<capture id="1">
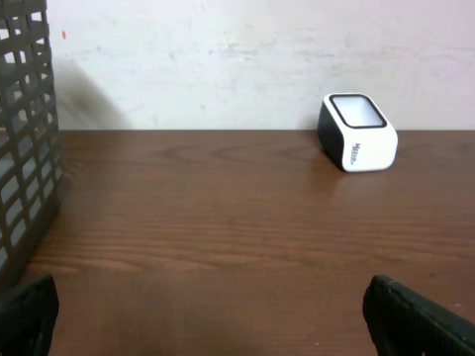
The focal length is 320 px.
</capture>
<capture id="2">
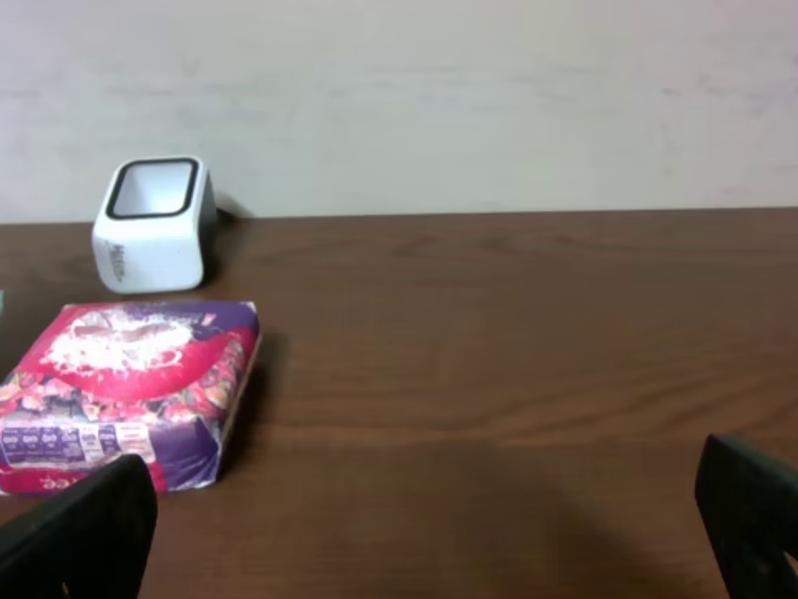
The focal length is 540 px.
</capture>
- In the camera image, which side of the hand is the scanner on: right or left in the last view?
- Left
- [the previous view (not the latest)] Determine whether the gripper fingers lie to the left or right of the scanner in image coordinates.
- Left
